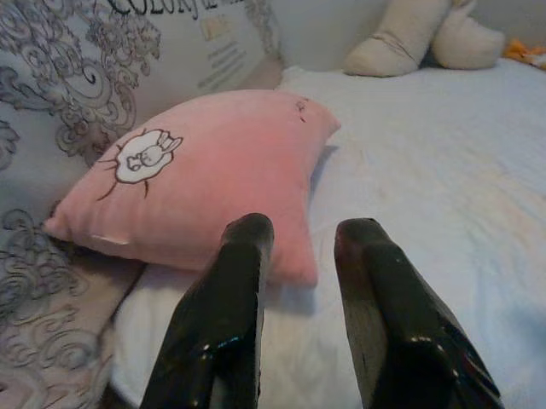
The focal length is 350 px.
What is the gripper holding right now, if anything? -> Nothing; its fingers are open.
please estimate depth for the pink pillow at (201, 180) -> 33.8 cm
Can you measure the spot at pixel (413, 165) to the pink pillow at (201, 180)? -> 36.3 cm
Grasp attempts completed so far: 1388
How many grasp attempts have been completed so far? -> 1388 grasp attempts
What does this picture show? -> A dark two-fingered gripper is open over a white sheet-like surface, with a pink pillow leaning against patterned fabric and some beige plush-looking shapes in the background.
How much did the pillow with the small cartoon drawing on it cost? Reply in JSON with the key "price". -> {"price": "can't tell from the photo"}
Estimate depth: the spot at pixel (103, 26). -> 44.0 cm
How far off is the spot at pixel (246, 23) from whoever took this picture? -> 96.7 cm
